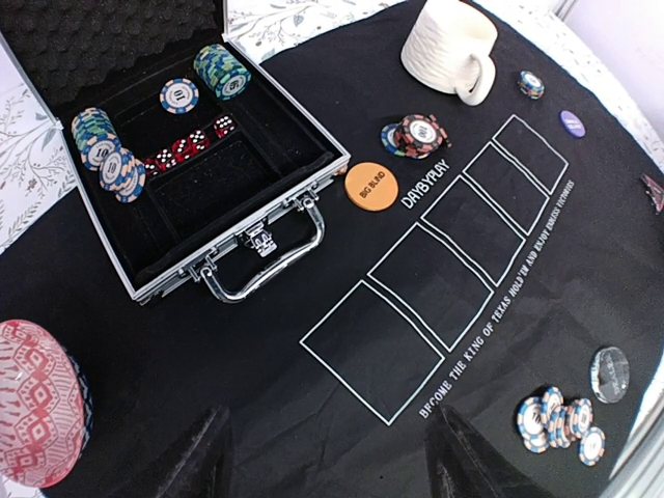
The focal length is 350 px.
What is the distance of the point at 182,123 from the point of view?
0.309 meters

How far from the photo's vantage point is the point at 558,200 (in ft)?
1.150

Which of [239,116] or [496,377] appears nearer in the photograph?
[496,377]

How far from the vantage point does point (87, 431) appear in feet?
0.558

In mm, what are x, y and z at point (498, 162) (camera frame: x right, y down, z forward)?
(187, -91, 355)

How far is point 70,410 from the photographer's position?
199mm

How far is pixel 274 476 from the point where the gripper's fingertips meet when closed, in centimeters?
17.1

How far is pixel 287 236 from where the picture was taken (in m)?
0.285

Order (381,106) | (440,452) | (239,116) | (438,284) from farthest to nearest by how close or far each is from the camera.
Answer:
(381,106) → (239,116) → (438,284) → (440,452)

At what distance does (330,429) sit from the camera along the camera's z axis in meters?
0.234

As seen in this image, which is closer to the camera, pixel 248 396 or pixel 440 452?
pixel 440 452

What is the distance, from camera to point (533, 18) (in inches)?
21.50

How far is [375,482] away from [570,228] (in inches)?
13.00

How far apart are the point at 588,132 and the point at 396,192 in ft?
1.207

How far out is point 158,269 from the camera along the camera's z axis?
22.7cm

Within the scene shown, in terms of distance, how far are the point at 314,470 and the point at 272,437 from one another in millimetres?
40

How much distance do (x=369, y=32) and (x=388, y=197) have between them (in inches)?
10.18

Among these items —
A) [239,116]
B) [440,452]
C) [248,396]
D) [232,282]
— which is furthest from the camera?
[239,116]

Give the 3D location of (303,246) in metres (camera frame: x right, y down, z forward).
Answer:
(-0.020, 0.001, 0.277)

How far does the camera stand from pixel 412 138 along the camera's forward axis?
0.305 m

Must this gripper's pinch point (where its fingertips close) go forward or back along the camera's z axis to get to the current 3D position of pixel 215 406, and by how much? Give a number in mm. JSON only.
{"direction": "forward", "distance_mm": 135}

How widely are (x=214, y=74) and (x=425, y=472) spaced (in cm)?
39.2

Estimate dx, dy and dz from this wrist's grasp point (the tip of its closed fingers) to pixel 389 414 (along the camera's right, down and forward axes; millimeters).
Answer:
(45, 76, 150)

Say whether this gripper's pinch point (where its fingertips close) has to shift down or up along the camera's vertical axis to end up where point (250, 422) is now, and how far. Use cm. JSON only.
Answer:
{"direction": "down", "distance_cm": 7.6}

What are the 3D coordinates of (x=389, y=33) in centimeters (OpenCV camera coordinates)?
(8.2, -28.5, 41.6)

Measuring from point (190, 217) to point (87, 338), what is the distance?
13.3cm

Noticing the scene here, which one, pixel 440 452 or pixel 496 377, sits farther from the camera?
pixel 496 377
